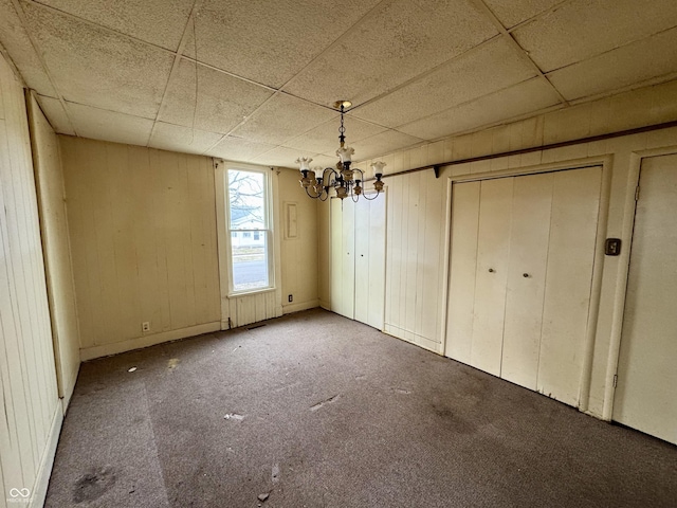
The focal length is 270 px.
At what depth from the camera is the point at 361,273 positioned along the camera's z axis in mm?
4031

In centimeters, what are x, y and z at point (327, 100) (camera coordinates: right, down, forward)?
(-8, -111, 197)

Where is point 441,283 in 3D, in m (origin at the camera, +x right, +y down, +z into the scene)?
(1.13, 0.32, 3.02)

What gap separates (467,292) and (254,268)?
2.96 metres

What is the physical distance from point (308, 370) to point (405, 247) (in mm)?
1796

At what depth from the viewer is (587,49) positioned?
140cm

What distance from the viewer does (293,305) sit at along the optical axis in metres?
4.62

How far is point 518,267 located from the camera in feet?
8.05

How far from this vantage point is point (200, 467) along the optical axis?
1673 mm

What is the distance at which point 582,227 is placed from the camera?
2098 mm

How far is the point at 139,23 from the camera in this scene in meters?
1.23

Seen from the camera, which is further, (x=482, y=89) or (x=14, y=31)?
(x=482, y=89)

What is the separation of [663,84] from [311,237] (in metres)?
3.99

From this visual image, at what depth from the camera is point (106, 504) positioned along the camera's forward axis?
144 centimetres

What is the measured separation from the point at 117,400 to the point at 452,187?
12.0 ft

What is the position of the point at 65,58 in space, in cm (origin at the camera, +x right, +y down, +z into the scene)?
(-148, -106, 149)

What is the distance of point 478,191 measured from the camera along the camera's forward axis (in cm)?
268

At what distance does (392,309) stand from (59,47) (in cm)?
355

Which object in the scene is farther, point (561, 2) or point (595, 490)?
point (595, 490)

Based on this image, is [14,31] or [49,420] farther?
[49,420]

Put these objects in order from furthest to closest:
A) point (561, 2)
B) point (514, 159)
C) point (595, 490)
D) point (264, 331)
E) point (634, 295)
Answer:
point (264, 331) → point (514, 159) → point (634, 295) → point (595, 490) → point (561, 2)

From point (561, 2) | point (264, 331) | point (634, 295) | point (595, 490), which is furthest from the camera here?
point (264, 331)

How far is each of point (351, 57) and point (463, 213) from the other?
1903 mm
